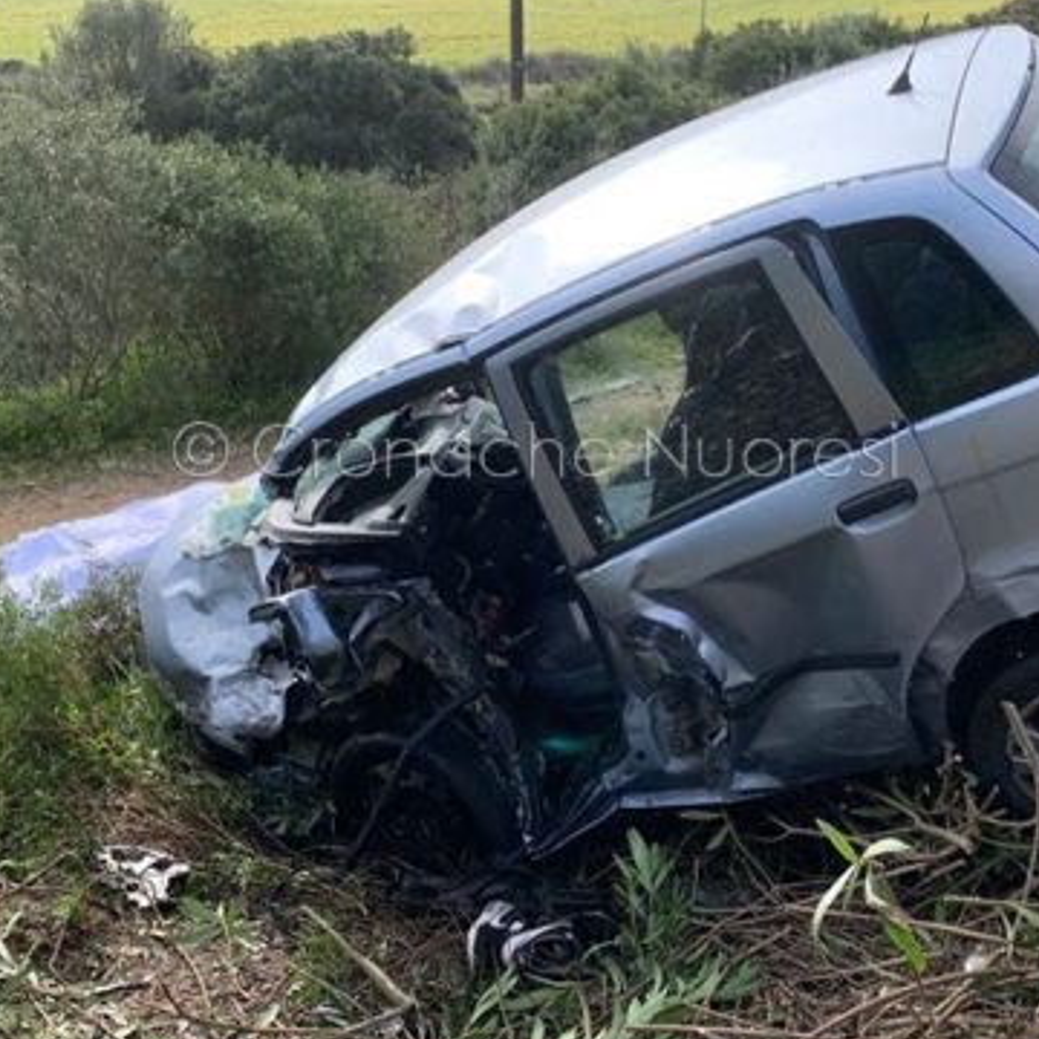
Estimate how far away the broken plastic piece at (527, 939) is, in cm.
354.1
